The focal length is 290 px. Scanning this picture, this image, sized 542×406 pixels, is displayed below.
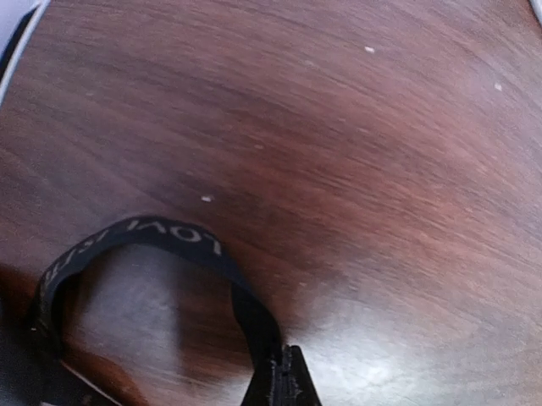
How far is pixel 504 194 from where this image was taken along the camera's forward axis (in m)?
0.113

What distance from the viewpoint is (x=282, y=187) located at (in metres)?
0.099

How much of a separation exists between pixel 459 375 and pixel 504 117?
0.463ft

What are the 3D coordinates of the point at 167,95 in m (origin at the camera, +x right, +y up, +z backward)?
(-0.040, 0.042, -0.092)

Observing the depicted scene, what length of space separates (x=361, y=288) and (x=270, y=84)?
0.084m

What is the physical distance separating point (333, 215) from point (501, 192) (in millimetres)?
94

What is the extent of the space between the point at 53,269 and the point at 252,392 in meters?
0.088

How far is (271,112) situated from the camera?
3.82 inches

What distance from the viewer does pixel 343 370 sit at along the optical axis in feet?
0.351

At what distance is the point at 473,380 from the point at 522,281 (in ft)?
0.211

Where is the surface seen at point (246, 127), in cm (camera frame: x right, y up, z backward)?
(-1.1, 3.0, -9.6)

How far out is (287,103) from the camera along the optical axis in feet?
0.320

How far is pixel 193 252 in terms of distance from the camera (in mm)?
91

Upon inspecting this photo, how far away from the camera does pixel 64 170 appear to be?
0.089 metres

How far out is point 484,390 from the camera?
12.2cm

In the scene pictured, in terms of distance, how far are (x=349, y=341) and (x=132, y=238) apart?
0.302 ft

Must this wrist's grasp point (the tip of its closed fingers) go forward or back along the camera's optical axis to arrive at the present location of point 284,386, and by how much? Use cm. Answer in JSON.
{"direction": "back", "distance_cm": 2.2}

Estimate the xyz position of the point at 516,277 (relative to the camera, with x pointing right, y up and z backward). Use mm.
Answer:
(133, -37, -118)

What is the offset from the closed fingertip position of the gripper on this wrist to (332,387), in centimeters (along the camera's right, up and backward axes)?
(2.3, -2.4, -1.4)

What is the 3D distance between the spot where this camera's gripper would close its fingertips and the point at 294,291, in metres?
0.026

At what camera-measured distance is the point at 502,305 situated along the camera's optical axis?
0.387 feet

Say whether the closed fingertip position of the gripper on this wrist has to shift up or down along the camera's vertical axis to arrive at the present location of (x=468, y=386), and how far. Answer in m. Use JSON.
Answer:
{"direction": "down", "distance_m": 0.049}
